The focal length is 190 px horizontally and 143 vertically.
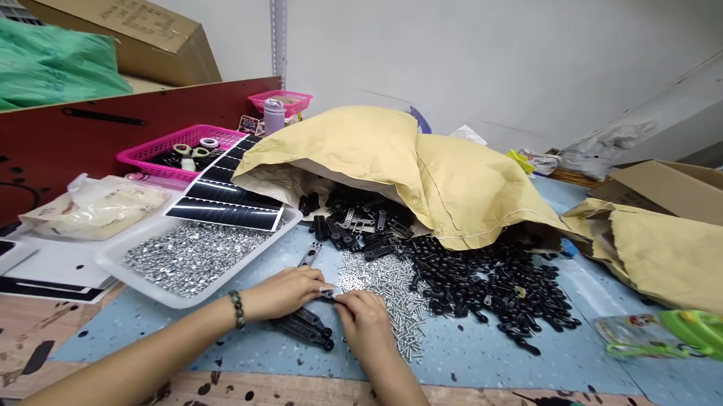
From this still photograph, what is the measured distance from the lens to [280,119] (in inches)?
26.25

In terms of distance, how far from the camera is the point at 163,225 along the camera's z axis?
1.011 feet

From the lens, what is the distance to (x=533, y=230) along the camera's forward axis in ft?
2.180

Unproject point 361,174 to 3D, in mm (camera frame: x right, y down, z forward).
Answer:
(-2, -93, 463)

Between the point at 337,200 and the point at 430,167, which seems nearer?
the point at 337,200

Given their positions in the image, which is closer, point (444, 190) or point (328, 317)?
point (328, 317)

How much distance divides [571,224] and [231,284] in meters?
1.227

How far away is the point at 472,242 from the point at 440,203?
163 mm

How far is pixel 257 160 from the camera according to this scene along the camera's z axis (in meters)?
0.338

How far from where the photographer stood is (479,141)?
114.7cm

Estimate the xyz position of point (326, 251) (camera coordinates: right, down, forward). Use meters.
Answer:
(-0.077, 0.138, 0.410)

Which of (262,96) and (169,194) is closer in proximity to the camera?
(169,194)

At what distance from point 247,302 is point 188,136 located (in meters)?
0.581

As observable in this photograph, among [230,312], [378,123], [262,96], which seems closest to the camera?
[230,312]

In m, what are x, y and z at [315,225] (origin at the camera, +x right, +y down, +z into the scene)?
(-0.103, 0.068, 0.419)

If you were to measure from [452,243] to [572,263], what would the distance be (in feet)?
1.453

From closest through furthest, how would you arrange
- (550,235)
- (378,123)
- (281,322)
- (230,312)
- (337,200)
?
(230,312)
(281,322)
(337,200)
(378,123)
(550,235)

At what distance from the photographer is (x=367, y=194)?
1.755 ft

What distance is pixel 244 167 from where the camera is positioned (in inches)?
13.51

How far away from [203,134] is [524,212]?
85.7 centimetres

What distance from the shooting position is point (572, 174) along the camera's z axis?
177.3 centimetres

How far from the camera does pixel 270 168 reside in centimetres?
41.2

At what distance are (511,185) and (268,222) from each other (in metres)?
0.634
